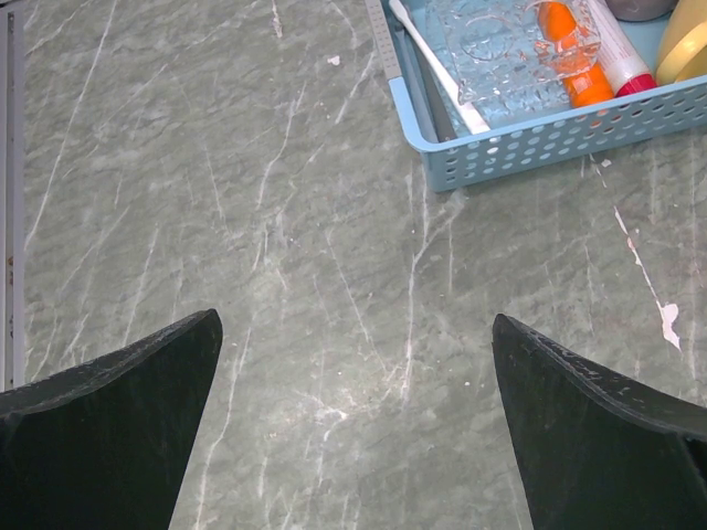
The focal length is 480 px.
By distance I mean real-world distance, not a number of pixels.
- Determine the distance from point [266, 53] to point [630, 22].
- 33.4 centimeters
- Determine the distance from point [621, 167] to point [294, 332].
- 29.2 centimeters
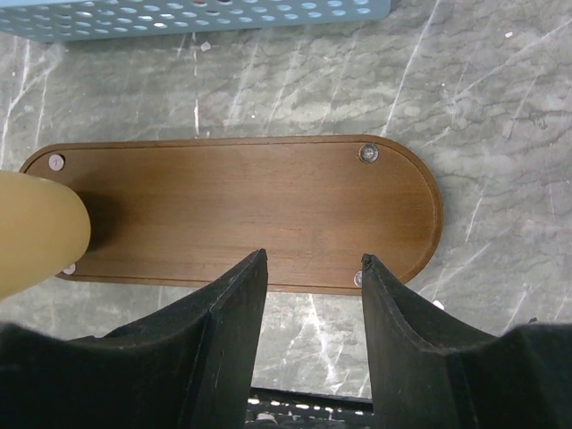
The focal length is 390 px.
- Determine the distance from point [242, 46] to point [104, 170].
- 13.0 centimeters
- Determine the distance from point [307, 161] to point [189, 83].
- 11.3 centimeters
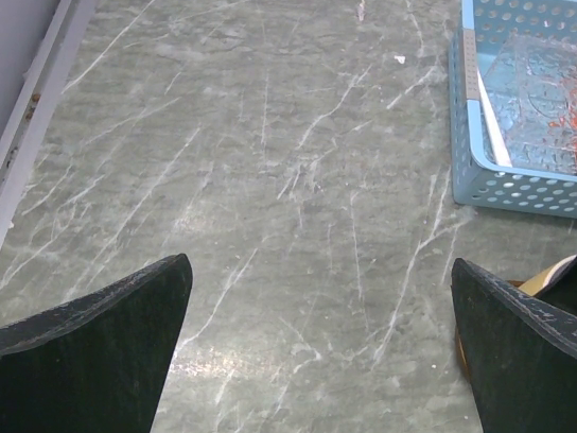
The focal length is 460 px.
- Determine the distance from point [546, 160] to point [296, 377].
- 32.1 centimeters
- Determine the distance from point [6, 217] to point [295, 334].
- 25.8 centimeters
